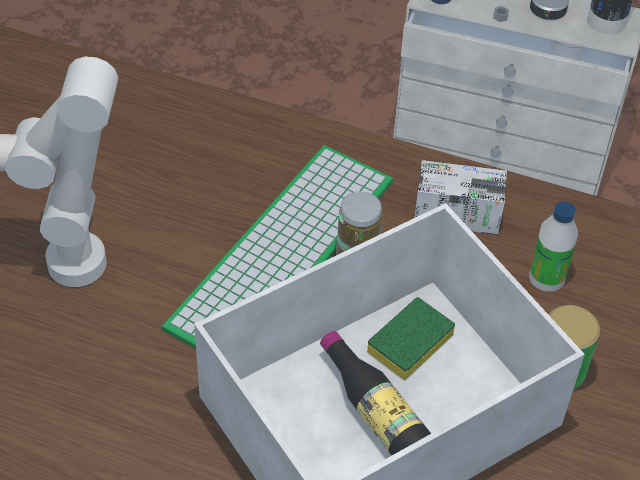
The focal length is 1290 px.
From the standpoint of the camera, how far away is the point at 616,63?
3.004 meters

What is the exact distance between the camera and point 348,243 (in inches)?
74.14

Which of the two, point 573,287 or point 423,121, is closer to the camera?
point 573,287

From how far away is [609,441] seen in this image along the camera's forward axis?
5.788ft

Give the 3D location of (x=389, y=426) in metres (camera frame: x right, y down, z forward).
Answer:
(0.091, 0.245, 1.703)

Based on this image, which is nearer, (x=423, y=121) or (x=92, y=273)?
(x=92, y=273)

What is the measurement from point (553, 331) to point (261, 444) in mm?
404

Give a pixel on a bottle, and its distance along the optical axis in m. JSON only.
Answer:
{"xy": [375, 398], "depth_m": 1.726}

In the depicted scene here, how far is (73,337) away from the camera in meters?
1.848

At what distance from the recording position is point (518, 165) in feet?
10.543

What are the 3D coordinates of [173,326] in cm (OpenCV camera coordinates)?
(-20.9, 12.3, 184.9)

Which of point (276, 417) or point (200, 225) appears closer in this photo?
point (276, 417)

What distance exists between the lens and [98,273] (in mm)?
1906

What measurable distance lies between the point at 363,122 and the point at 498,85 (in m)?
0.513

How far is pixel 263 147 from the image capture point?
82.69 inches

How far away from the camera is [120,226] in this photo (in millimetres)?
1984

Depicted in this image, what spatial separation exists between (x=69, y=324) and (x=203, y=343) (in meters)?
0.292

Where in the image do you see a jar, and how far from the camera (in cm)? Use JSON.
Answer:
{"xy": [358, 220], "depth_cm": 184.3}

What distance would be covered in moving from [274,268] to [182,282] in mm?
138
